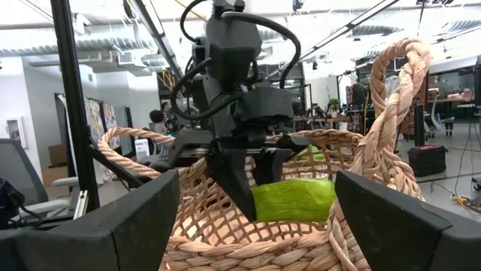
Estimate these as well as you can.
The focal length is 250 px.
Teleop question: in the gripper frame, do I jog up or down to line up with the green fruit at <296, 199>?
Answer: down
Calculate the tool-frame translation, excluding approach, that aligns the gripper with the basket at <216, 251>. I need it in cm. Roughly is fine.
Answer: left by 2 centimetres / down by 7 centimetres
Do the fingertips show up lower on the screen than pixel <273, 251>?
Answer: no
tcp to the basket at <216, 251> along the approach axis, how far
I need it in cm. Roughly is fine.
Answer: 2 centimetres
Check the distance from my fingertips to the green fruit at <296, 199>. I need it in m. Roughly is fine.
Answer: 0.13 metres
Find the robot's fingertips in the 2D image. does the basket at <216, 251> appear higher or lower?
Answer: lower
